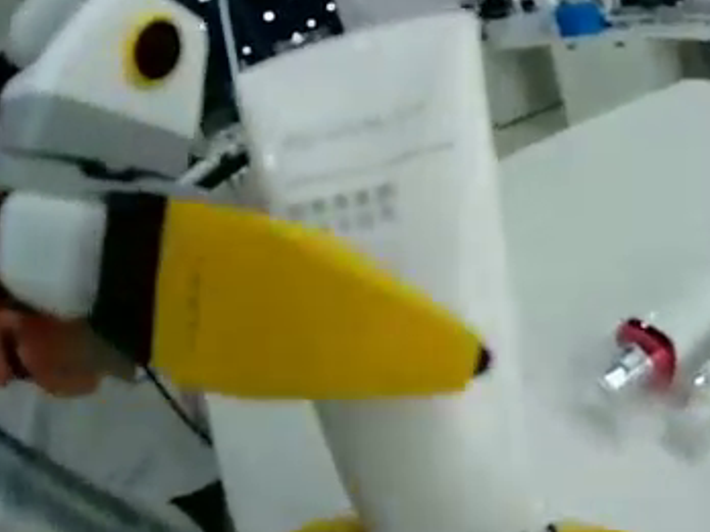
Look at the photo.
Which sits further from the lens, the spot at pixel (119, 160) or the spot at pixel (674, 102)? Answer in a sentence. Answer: Of the spot at pixel (674, 102) and the spot at pixel (119, 160), the one sitting further away is the spot at pixel (674, 102).
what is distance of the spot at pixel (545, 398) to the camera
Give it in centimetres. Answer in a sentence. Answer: The z-distance from the camera to the spot at pixel (545, 398) is 23 centimetres.
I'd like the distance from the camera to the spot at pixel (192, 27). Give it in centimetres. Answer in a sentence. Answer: The distance from the camera to the spot at pixel (192, 27) is 13 centimetres.
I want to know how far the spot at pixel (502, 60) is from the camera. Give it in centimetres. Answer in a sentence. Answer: From the viewpoint of this photo, the spot at pixel (502, 60) is 321 centimetres away.
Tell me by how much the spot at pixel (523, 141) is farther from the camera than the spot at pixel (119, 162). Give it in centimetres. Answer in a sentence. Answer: Behind the spot at pixel (119, 162), at a greater camera distance, sits the spot at pixel (523, 141), by 281 centimetres.
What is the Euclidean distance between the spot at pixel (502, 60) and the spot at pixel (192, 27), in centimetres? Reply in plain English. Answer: Straight-line distance, the spot at pixel (502, 60) to the spot at pixel (192, 27): 372 centimetres.
